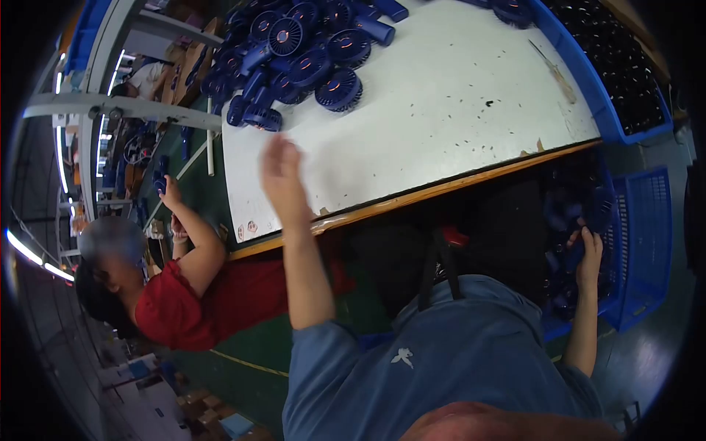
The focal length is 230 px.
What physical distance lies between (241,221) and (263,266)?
22.1 cm

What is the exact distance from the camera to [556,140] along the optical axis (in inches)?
9.74

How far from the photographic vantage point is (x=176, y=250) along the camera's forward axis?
68.5 centimetres

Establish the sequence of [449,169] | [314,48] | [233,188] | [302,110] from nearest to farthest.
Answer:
[449,169], [314,48], [302,110], [233,188]

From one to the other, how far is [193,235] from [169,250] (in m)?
0.667

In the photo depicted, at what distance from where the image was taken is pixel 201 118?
508mm

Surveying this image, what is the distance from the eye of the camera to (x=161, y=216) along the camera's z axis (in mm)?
1020

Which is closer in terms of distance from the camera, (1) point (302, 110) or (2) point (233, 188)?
(1) point (302, 110)

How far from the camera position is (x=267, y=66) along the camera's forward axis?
404 millimetres

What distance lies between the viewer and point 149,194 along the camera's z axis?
118.1 centimetres

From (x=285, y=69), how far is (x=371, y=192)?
0.311 metres

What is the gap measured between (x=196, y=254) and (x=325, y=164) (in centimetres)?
44.0

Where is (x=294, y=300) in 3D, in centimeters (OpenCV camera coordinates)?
(-11.1, 14.5, 37.0)

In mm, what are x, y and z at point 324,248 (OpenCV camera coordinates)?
(-151, 139, 1020)

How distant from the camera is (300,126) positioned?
0.441 metres

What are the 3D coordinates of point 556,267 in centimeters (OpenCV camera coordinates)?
(68.6, 16.9, 53.9)

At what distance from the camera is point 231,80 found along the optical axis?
19.30 inches

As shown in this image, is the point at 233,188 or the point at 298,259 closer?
the point at 298,259

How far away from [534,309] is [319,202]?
50.6 cm

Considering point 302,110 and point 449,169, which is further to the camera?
point 302,110

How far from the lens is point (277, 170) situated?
0.298 m

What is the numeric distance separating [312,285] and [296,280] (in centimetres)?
2.7

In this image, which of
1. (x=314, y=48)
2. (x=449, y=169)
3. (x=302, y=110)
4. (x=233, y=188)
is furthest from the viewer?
(x=233, y=188)
